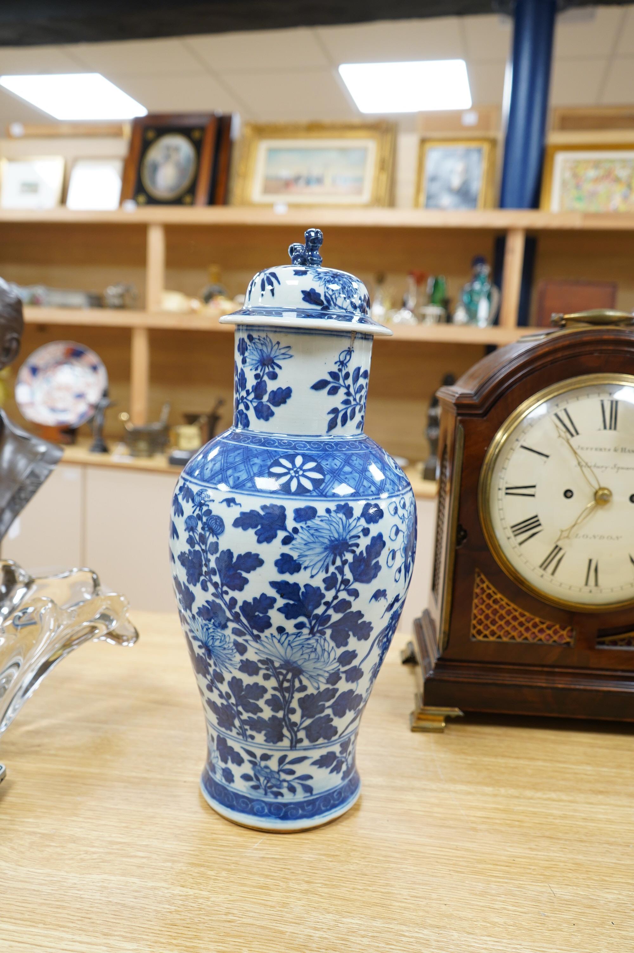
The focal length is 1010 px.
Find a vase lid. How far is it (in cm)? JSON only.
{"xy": [308, 295], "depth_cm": 72.3}
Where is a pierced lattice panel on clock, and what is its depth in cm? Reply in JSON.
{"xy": [439, 523], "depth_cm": 95.7}
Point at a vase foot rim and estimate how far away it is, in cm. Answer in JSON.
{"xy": [278, 823], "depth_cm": 75.1}
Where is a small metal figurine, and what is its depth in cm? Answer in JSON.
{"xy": [434, 432], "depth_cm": 215.9}
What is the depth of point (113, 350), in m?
2.69
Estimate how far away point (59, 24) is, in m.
2.48
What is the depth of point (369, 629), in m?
0.73
